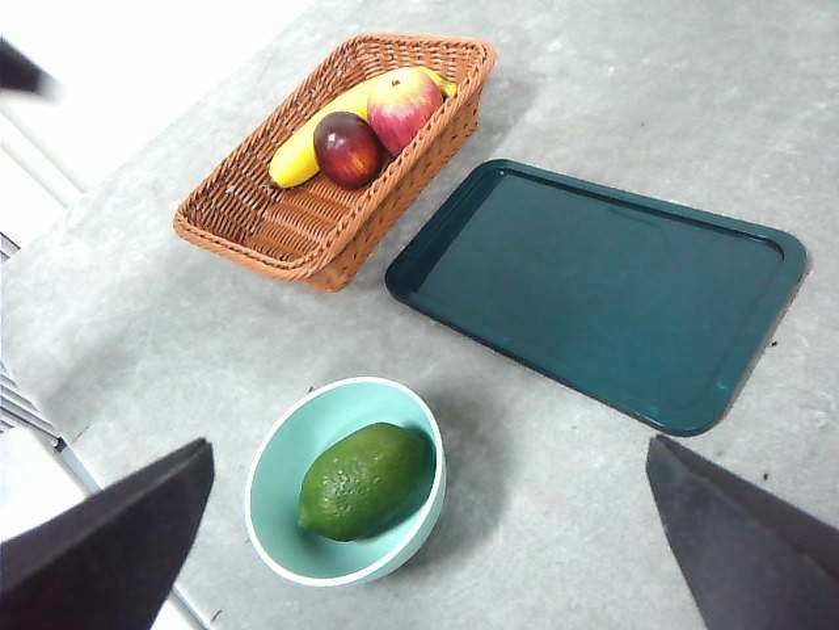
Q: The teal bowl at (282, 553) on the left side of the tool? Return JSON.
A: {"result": true}
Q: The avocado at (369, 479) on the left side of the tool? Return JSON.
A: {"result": true}
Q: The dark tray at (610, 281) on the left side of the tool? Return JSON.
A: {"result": false}
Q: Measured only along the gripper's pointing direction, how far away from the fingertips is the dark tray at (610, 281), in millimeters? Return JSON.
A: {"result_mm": 292}
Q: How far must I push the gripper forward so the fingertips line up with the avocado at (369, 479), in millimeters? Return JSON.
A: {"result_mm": 176}
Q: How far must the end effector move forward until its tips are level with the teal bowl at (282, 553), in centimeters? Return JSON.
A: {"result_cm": 15.3}
